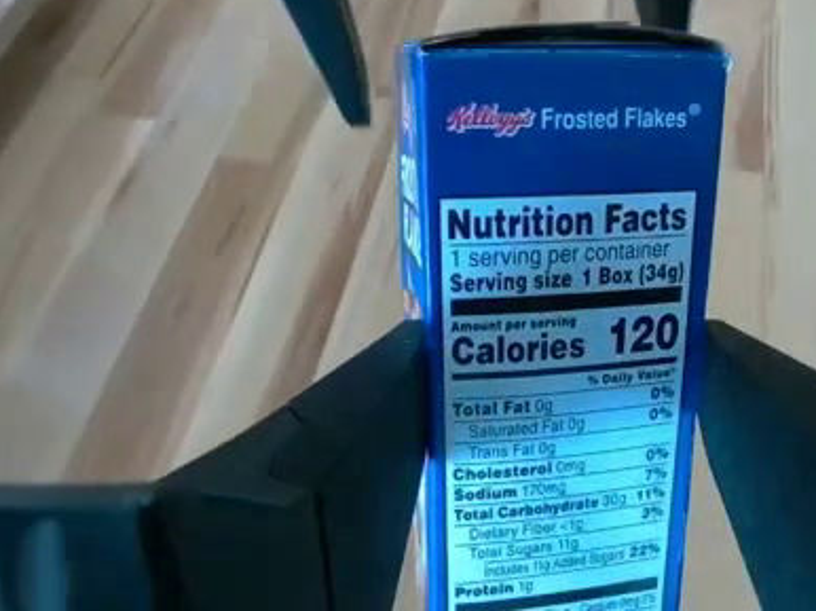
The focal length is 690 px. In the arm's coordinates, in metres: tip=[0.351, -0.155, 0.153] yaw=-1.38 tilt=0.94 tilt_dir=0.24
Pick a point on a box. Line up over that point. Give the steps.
Box: pixel (559, 305)
Going straight down, the gripper lands at: (573, 355)
Offset right in the image ~ -0.002 m
Offset up in the image ~ 0.000 m
Image right, in the arm's axes = (cos(yaw), sin(yaw)) = (cos(-1.38), sin(-1.38)) = (0.190, -0.982)
Image up, in the arm's axes = (-sin(yaw), cos(yaw)) = (0.982, 0.190)
Move = offset right * image right + offset up * image up = -0.002 * (0.190, -0.982) + 0.000 * (0.982, 0.190) = (0.000, 0.002) m
Target = tip + move = (0.351, -0.155) + (0.000, 0.002) = (0.351, -0.153) m
Length of the move = sqrt(0.000**2 + 0.002**2) = 0.002 m
Lined up before moving (within 0.02 m)? 0.002 < 0.02, so yes
